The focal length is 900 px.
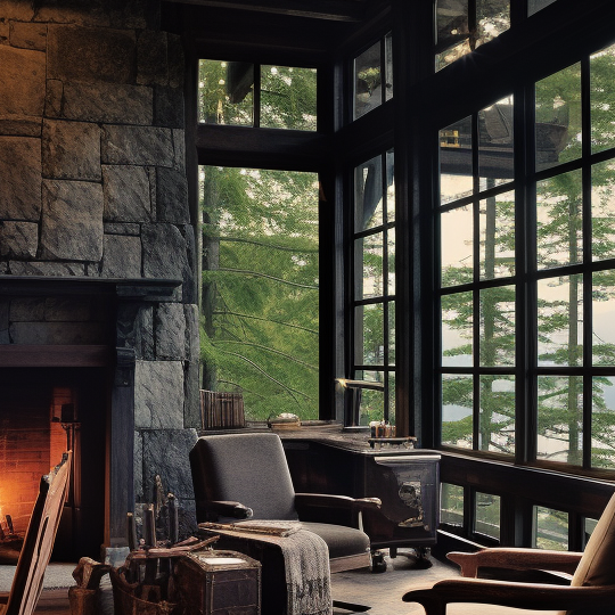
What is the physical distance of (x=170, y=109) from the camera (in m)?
5.84

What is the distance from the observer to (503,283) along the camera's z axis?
17.0 ft

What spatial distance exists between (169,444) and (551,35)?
3231mm

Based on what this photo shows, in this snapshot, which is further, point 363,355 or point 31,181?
point 363,355

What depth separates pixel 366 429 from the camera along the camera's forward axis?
6.17 m

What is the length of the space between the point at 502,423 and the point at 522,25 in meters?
2.15

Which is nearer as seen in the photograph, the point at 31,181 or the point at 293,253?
the point at 31,181

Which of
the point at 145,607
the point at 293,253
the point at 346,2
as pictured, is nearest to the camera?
the point at 145,607

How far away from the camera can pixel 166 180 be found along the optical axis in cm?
575

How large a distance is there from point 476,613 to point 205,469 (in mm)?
2032

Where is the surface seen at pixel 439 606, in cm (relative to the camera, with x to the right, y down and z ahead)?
(41, 95, 292)

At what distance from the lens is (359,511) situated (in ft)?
16.3

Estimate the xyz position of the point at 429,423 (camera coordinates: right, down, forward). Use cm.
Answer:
(77, 74, 588)

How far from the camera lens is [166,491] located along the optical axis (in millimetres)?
5442

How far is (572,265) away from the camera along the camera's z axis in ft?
15.4

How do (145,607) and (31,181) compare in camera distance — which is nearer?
(145,607)

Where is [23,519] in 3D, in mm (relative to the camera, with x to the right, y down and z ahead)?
(-1881, 1411, 5795)

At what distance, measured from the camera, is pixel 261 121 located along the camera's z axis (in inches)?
263

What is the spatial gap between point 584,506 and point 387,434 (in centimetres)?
150

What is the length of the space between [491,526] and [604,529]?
2.48 meters

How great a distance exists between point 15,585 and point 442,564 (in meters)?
3.57

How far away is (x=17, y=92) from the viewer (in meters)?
5.44

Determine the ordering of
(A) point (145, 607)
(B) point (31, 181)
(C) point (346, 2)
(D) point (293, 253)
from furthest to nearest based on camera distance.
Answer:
(D) point (293, 253) → (C) point (346, 2) → (B) point (31, 181) → (A) point (145, 607)
